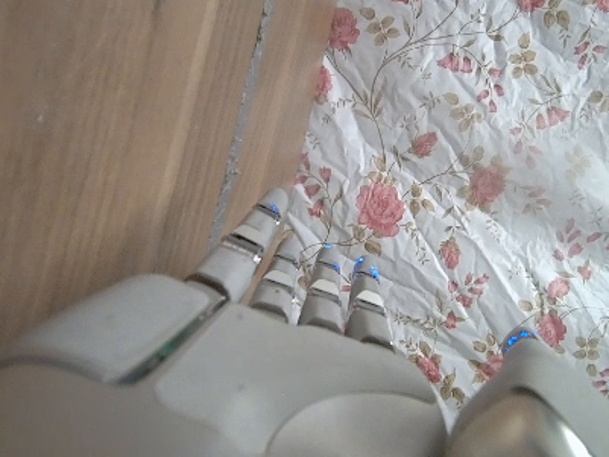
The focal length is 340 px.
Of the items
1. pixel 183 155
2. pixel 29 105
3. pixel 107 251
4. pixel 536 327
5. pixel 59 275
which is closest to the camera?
pixel 29 105

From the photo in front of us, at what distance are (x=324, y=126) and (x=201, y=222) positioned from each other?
0.341 metres

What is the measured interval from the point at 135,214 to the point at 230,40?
0.125 m

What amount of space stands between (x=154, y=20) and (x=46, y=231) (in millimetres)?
93

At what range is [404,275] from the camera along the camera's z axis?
1.689 feet

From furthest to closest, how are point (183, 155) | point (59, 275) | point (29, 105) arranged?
point (183, 155) → point (59, 275) → point (29, 105)

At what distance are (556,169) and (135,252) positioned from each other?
0.574 m

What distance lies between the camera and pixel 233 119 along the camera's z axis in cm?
27.1

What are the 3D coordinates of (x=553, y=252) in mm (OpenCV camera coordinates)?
(407, 36, 491)

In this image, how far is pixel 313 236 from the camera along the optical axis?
21.30 inches

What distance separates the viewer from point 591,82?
1.566ft

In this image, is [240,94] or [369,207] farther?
[369,207]

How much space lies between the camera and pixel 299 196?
0.545 m

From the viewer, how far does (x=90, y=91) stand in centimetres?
14.3

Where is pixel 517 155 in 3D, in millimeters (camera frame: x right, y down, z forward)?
(336, -107, 491)

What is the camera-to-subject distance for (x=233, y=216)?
0.314m

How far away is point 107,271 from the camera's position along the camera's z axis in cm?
17.3

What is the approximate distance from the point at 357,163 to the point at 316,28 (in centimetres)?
17.8

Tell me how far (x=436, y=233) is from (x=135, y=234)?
440 mm

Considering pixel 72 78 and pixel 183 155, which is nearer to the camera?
pixel 72 78

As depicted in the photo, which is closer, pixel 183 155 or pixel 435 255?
pixel 183 155

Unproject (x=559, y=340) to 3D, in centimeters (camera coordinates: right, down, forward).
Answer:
(40.5, 16.5, 47.0)

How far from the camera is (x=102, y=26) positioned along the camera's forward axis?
143mm
